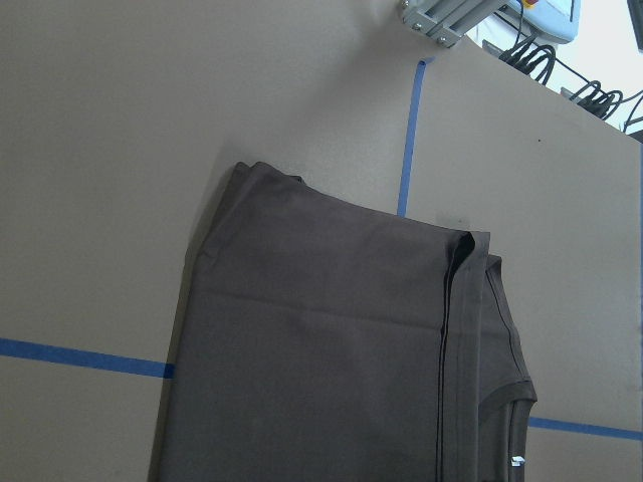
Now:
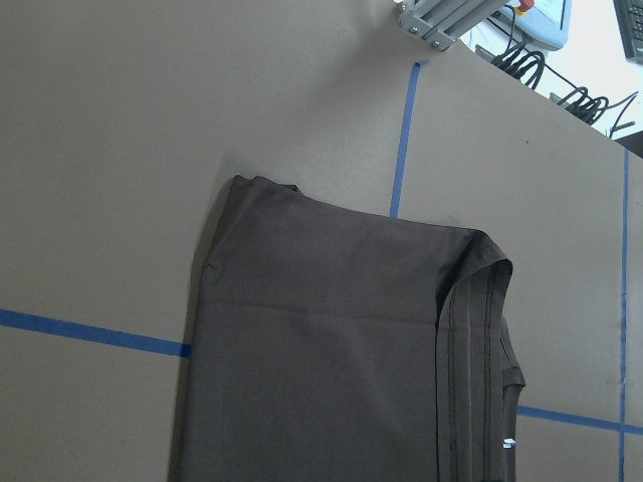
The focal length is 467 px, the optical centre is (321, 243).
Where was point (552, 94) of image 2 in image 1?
[563, 89]
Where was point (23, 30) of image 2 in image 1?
[7, 37]
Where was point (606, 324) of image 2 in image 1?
[625, 328]
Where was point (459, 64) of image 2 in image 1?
[466, 61]
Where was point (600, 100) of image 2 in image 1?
[613, 94]
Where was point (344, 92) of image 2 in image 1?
[345, 93]
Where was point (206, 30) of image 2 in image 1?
[199, 32]
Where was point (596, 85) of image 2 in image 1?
[609, 79]
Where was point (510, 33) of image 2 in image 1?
[519, 27]
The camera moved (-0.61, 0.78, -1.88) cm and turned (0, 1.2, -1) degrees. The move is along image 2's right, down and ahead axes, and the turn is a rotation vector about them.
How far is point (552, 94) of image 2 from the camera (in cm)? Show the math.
Match in image 1: (563, 89)
Lens distortion: small
Corrected for the turn = (563, 89) rotated by (0, -1.2, 1) degrees = (553, 95)
Parallax in x = 553 - 552 = 1 px, too small to triangulate
Estimated depth ≈ 75.0 cm
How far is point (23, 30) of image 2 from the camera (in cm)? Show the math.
Match in image 1: (7, 37)
Lens distortion: small
Corrected for the turn = (7, 37) rotated by (0, -1.2, 1) degrees = (-4, 28)
Parallax in x = -4 - 23 = -27 px
Pixels from centre = -4 - 321 = -325 px
Depth = (focal length × move right - pixels from centre × move ahead) / parallax = (467 × (-0.61) - (-325) × (-1.88)) / (-27) = (-284.87 - 611) / (-27) = -895.87 / (-27) = 33.2 cm
